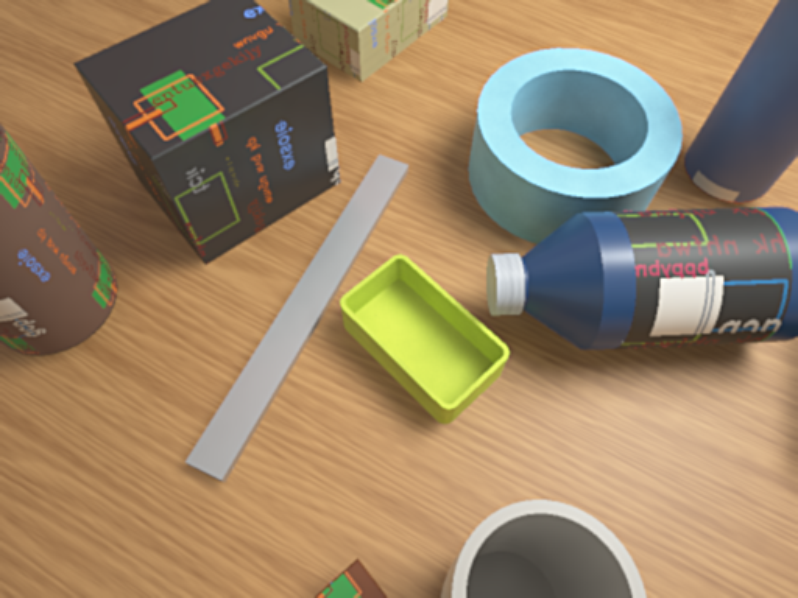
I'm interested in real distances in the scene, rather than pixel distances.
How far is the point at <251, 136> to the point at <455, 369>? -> 0.155 metres
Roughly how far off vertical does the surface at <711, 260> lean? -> 72 deg
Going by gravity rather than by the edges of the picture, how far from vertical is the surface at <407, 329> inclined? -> 90 deg
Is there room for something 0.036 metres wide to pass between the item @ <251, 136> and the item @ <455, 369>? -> yes
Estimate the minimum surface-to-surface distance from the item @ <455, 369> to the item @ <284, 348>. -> 0.012 metres
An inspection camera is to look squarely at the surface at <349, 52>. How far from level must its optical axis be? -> 0 deg
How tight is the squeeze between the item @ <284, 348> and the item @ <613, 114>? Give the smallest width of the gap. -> 0.038 metres
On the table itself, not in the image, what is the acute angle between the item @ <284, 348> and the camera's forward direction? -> 24 deg
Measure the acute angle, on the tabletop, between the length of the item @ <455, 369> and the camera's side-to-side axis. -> 47 deg
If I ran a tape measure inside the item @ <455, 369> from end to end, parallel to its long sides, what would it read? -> 0.076 metres
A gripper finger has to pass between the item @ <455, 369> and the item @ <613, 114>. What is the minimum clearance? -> 0.067 metres
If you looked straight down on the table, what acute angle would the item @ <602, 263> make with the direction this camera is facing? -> 86 deg
